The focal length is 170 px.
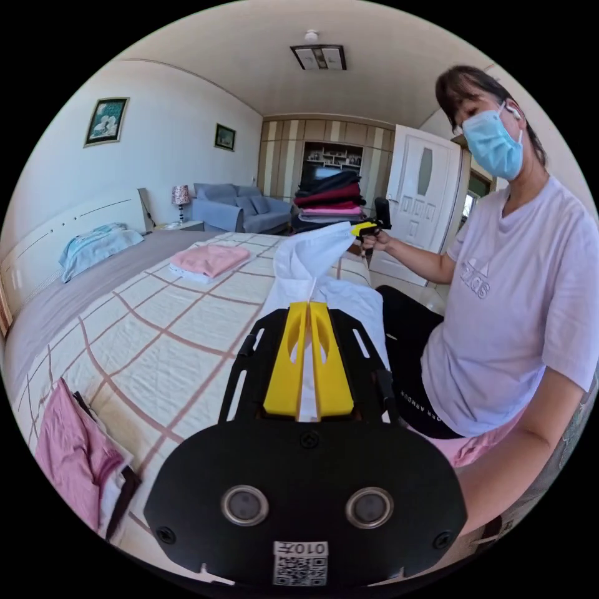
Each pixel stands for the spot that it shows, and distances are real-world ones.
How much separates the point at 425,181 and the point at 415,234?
83.9 cm

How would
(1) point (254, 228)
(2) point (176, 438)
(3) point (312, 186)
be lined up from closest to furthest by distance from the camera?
(2) point (176, 438) < (3) point (312, 186) < (1) point (254, 228)

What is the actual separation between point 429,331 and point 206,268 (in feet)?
3.165

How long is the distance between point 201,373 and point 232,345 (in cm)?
10.6

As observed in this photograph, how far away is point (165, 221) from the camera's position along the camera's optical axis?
1.891 m

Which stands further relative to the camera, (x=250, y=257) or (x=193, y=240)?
(x=193, y=240)

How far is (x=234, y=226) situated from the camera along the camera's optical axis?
215.8 cm

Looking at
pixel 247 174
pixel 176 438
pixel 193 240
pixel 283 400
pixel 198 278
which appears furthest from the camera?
pixel 247 174

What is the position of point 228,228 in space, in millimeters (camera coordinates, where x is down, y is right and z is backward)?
(-1098, -1043, -2189)

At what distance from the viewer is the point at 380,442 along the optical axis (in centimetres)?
4.3

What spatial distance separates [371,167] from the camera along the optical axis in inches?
122.88

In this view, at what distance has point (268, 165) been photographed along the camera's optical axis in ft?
11.928

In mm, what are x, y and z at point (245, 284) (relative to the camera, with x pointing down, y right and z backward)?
(-85, -224, -667)

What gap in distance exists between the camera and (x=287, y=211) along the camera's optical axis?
384.4 centimetres

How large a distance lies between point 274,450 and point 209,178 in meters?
3.638

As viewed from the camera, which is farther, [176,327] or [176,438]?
[176,327]

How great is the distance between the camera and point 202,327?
45.2cm

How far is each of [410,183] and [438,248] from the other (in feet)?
3.488

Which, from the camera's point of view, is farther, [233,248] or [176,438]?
[233,248]

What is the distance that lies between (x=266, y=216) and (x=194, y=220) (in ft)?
4.242

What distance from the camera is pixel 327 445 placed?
0.044 m

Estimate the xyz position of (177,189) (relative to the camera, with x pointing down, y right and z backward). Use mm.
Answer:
(-1621, -1742, -1739)

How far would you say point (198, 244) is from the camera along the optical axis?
3.281 ft
